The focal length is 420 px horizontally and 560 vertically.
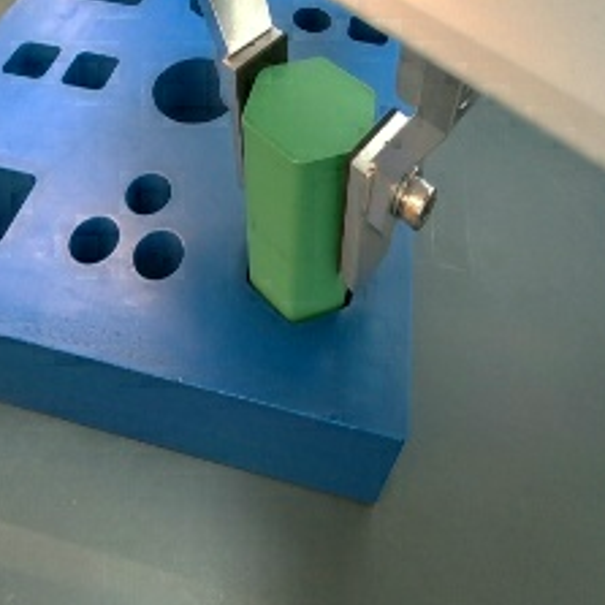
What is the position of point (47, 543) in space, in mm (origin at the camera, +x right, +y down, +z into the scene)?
(-95, 68, 153)

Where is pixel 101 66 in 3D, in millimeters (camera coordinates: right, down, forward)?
(-106, -93, 217)

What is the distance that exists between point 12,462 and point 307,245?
139 millimetres

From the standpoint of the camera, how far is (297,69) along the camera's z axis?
130 mm

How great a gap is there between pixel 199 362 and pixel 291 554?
2.64 inches

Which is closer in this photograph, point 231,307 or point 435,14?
point 435,14

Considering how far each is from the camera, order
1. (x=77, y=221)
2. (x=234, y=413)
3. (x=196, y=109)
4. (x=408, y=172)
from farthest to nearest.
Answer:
(x=196, y=109) → (x=77, y=221) → (x=234, y=413) → (x=408, y=172)

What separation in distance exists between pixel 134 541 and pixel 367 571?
88mm

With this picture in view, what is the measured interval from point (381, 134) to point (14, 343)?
0.128 meters

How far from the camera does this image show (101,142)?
0.599 feet

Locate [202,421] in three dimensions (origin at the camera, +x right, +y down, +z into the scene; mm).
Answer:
(-36, 32, 149)

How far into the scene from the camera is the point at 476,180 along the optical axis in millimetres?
264

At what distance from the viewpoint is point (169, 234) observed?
16.2cm

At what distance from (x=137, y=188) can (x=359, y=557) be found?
0.142 m

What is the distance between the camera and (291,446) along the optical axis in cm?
14.7

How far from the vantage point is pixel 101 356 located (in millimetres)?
135

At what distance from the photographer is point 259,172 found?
0.403 ft

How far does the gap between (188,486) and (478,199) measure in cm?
20.3

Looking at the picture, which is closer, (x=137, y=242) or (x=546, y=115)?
(x=546, y=115)

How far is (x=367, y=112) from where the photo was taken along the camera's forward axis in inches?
4.80

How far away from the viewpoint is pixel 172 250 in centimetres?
16.6

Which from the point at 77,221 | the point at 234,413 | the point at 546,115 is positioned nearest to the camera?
the point at 546,115
